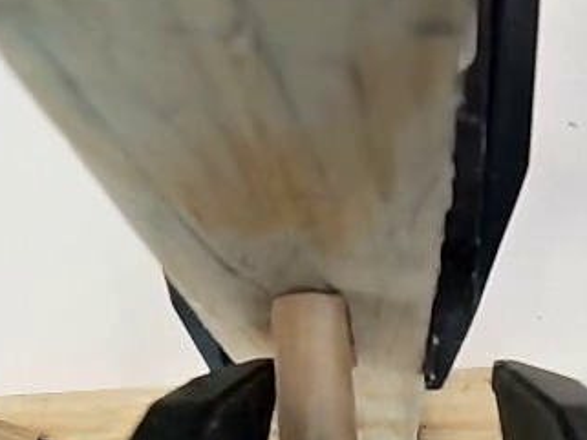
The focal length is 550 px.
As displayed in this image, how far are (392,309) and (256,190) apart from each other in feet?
0.121

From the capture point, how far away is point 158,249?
0.278 feet

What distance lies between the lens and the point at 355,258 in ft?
0.261

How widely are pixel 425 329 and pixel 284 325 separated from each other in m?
0.032

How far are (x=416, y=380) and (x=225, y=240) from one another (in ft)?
0.195

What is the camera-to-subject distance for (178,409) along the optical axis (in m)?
0.074

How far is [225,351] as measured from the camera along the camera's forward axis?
11.0cm

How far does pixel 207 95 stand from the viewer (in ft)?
0.192

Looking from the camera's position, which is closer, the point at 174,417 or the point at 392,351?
the point at 174,417

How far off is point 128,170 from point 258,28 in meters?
0.025

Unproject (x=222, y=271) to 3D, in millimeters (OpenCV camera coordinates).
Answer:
(-11, 8, 87)

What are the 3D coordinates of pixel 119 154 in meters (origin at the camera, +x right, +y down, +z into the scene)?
(-0.019, -0.007, 0.067)

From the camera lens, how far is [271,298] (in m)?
0.092

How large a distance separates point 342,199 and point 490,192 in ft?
0.138

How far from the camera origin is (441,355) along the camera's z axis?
0.358ft

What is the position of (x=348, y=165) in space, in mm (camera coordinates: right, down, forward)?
(6, -6, 64)

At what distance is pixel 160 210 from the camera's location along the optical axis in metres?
0.075

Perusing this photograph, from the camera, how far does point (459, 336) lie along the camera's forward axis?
107 mm

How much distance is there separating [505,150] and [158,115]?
0.062 meters
